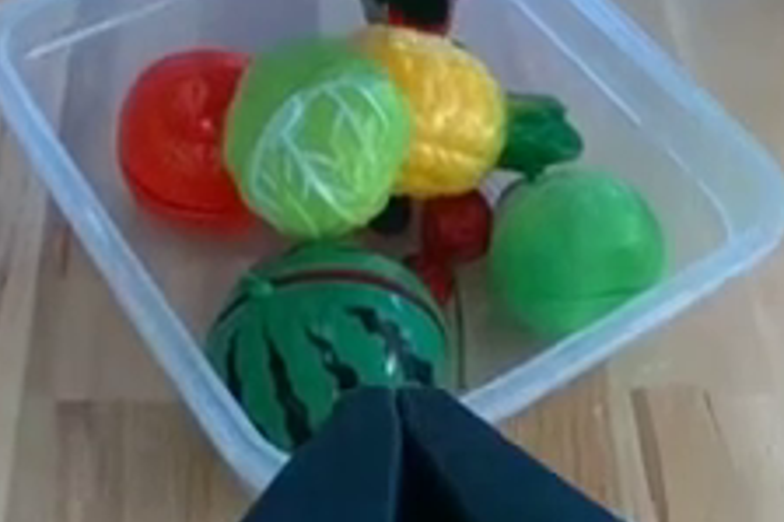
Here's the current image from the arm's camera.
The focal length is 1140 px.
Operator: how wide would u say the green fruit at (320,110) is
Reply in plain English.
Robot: The true width of the green fruit at (320,110) is 4.7 centimeters.
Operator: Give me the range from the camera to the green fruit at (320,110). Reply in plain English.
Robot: The depth of the green fruit at (320,110) is 29.1 centimeters.
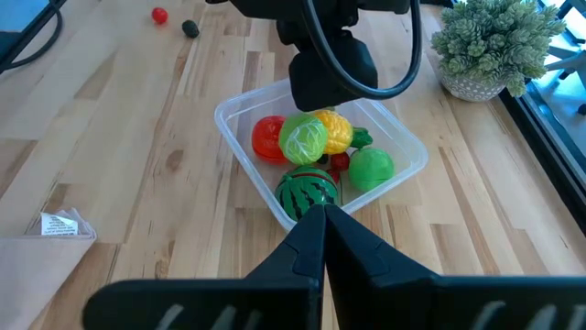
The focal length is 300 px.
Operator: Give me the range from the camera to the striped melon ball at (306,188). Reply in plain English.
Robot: The depth of the striped melon ball at (306,188) is 27.5 centimeters.
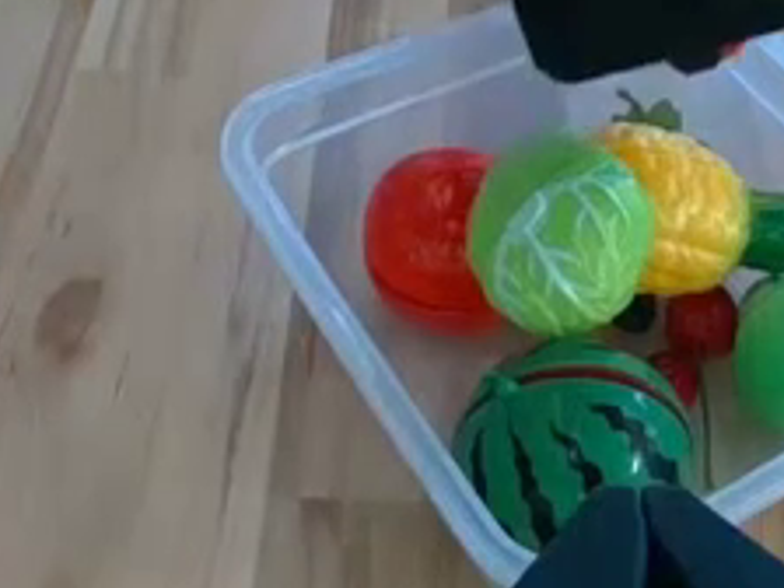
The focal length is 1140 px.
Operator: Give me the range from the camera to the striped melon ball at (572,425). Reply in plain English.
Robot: The depth of the striped melon ball at (572,425) is 27.5 centimeters.
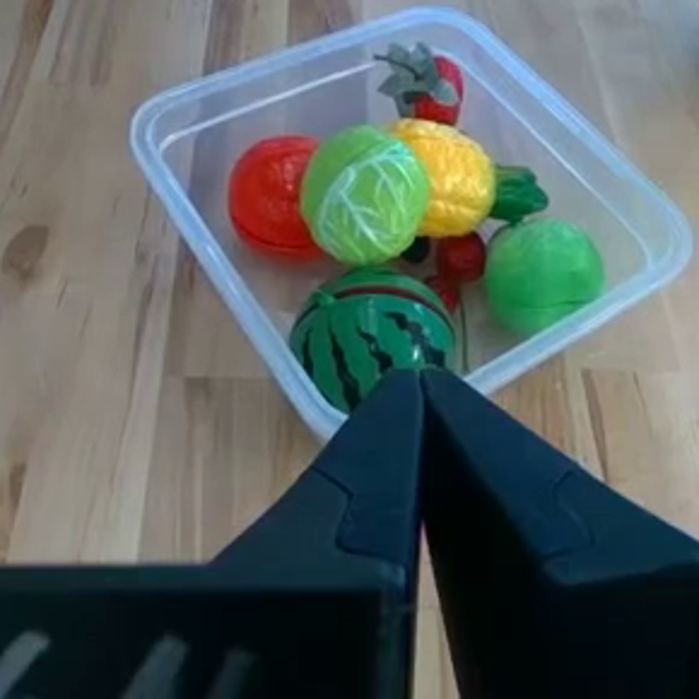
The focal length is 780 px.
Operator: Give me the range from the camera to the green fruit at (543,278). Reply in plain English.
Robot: The depth of the green fruit at (543,278) is 32.2 centimeters.
